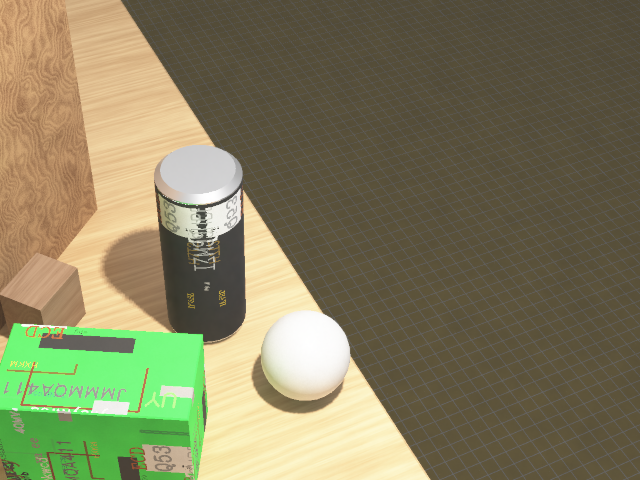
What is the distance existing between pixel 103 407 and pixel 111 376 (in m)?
0.021

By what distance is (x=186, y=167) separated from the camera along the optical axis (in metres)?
0.630

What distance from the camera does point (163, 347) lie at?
1.986 feet

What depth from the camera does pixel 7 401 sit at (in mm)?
575

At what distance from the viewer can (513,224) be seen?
2.133m

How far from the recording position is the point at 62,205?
0.742 metres

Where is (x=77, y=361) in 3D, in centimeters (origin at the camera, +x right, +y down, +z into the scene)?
(-13.7, 6.9, 59.6)

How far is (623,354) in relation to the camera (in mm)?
1900

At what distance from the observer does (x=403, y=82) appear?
2463mm

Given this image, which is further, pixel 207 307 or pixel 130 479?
pixel 207 307

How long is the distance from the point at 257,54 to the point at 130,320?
73.73 inches

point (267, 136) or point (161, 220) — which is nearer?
point (161, 220)

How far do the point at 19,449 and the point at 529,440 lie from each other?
1292mm

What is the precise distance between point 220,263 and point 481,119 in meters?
1.795

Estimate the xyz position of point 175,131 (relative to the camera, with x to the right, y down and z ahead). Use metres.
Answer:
(-0.119, -0.089, 0.864)

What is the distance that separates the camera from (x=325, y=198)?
7.116ft

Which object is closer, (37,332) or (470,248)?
(37,332)

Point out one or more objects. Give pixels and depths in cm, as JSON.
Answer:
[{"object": "can", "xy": [202, 240], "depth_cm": 63.5}]
